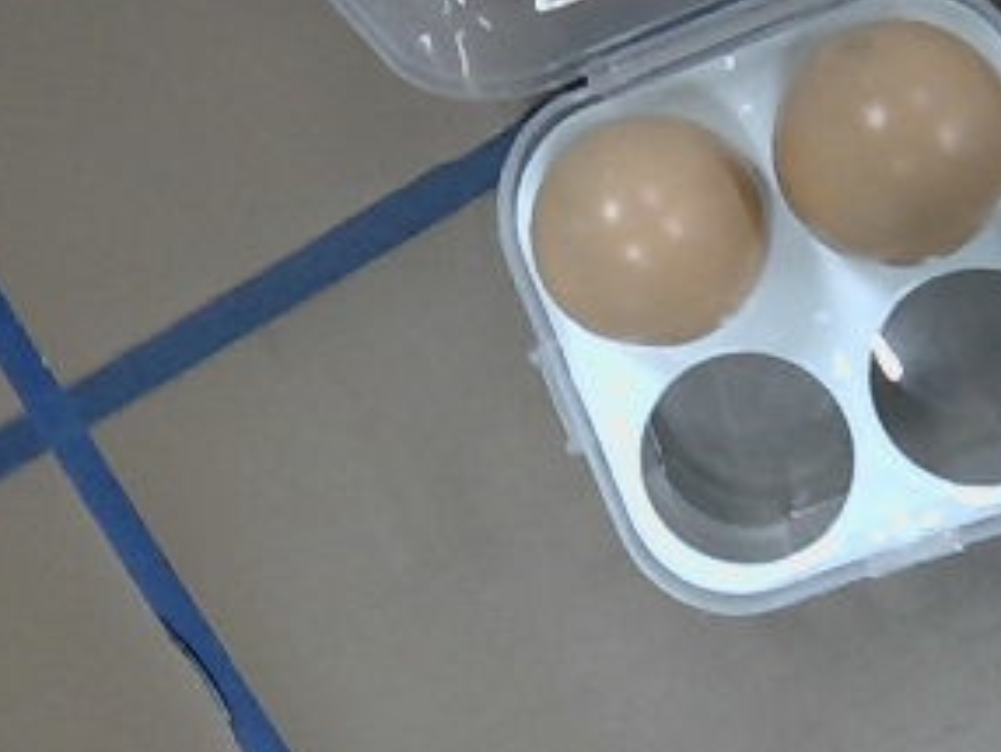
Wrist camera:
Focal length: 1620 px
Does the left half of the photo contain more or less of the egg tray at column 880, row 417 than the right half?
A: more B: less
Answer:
B
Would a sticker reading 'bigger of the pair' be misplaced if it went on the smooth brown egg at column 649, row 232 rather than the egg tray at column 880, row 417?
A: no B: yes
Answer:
B
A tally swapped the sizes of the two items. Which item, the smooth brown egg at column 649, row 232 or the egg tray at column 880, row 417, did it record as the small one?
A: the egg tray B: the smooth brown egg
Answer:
A
